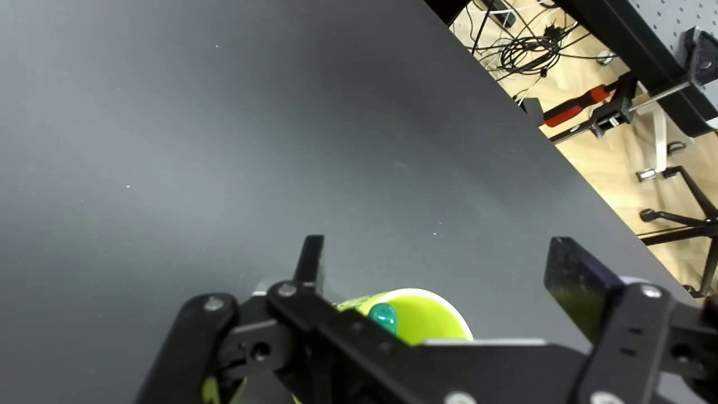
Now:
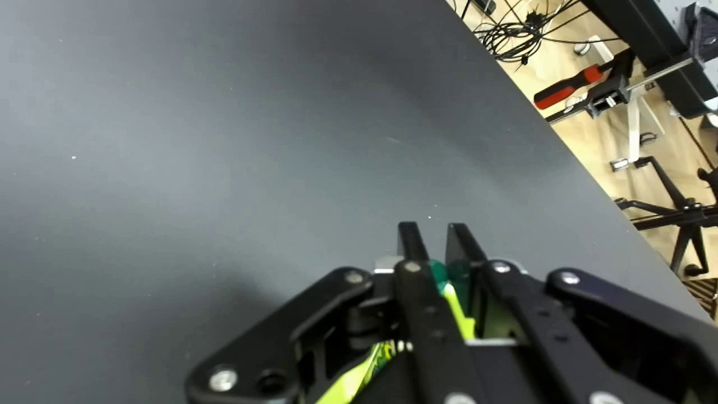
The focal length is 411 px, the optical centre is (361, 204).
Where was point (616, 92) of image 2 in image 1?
[618, 113]
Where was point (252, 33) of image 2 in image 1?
[274, 75]
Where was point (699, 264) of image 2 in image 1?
out of view
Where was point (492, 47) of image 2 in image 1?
[511, 60]
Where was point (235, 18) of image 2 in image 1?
[260, 62]
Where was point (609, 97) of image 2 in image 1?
[612, 118]
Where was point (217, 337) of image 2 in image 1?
hidden
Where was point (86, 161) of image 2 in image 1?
[137, 191]
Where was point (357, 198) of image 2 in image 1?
[367, 219]
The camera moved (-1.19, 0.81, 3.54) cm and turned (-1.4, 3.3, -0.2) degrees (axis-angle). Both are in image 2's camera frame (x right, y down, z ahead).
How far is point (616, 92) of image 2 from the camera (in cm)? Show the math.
In image 1: (618, 113)
Lens distortion: small
Corrected for the turn = (618, 113) rotated by (1.4, -3.3, 0.2) degrees = (588, 106)
Shift in x = 588 - 616 = -28 px
Pixels from centre = 588 - 361 = 227 px
Depth = (focal length × move right - pixels from centre × move ahead) / shift = (411 × (-1.19) - 227 × 3.54) / (-28) = (-489.09 - 803.58) / (-28) = -1292.67 / (-28) = 46.2 cm
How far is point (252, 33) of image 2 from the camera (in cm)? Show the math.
In image 1: (274, 75)
Lens distortion: small
Corrected for the turn = (274, 75) rotated by (1.4, -3.3, 0.2) degrees = (249, 62)
Shift in y = 62 - 33 = 29 px
Pixels from centre = 62 - 204 = -142 px
Depth = (focal length × move down - pixels from centre × move ahead) / shift = (411 × 0.81 - (-142) × 3.54) / 29 = (332.91 - (-502.68)) / 29 = 835.59 / 29 = 28.8 cm
